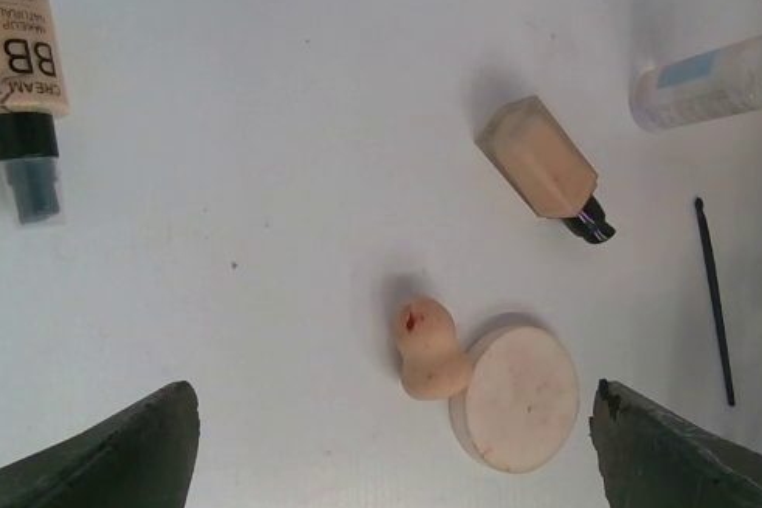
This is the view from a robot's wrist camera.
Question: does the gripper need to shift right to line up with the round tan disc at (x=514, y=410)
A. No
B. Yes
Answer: B

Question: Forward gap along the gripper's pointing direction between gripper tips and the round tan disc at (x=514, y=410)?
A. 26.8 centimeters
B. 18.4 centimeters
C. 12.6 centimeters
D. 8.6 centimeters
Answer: C

